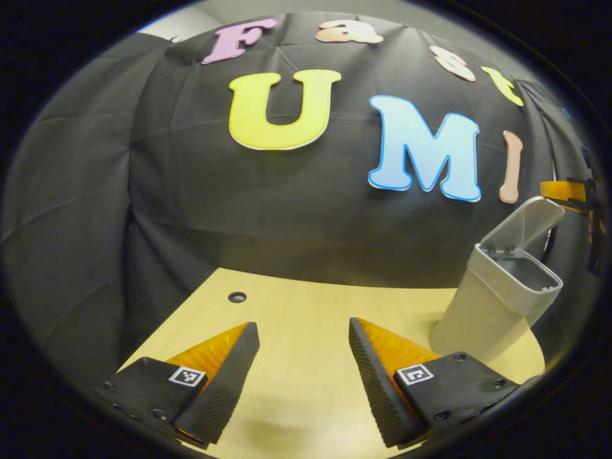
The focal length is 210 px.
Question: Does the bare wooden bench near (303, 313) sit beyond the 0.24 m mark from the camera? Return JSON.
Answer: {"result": true}

